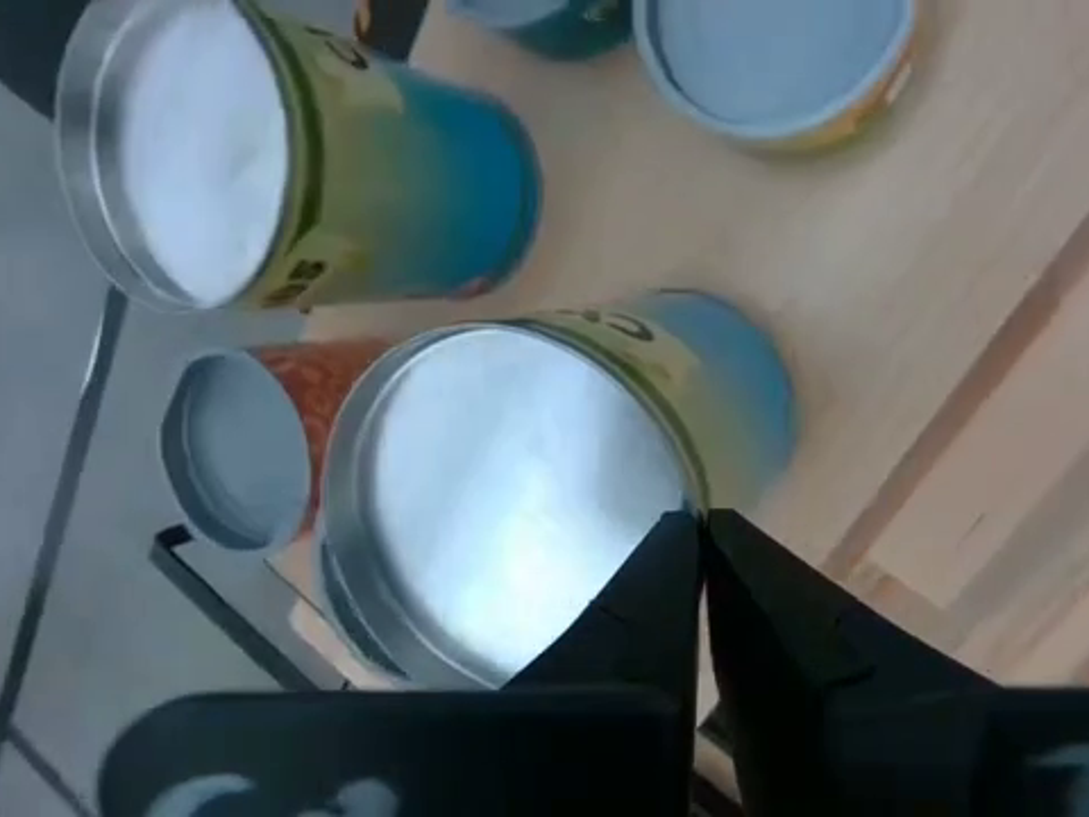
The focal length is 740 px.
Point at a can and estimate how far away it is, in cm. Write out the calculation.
Pixel: (400, 180)
Edge pixels: (60, 155), (534, 155)
Span in the image = 534 - 60 = 474 px
Physical span ≈ 11.6 cm
Depth = focal length * physical span / span in the image = 740 * 11.6 / 474 = 18.1 cm
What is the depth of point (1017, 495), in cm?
32.0
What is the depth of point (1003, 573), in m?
0.33
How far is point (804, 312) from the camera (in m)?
0.20
